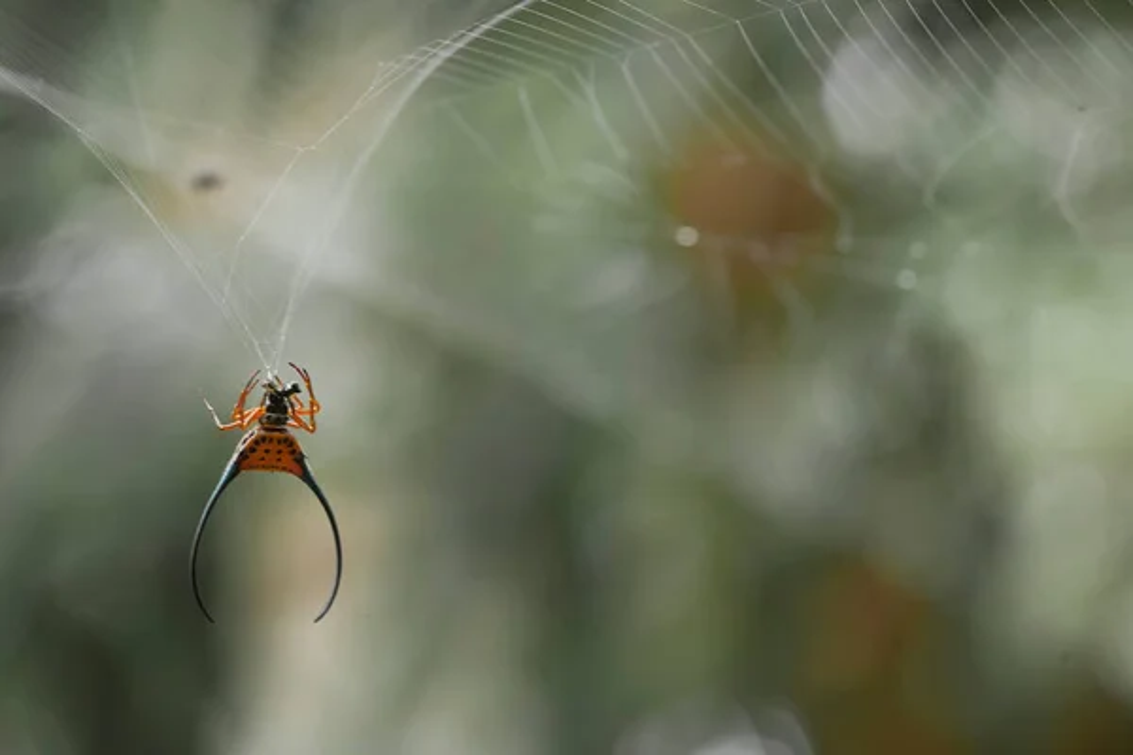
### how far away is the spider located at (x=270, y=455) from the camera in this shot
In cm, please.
21.7 centimeters

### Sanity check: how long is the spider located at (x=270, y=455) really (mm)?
32 millimeters

